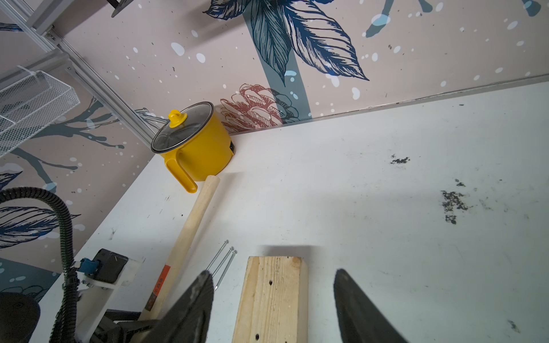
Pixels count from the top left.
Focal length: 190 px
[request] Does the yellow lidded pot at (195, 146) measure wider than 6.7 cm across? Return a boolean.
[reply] true
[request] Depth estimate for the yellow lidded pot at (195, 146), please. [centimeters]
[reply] about 42.5 cm
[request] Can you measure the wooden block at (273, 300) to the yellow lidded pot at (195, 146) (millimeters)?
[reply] about 324 mm
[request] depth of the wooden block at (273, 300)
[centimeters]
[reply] about 23.2 cm
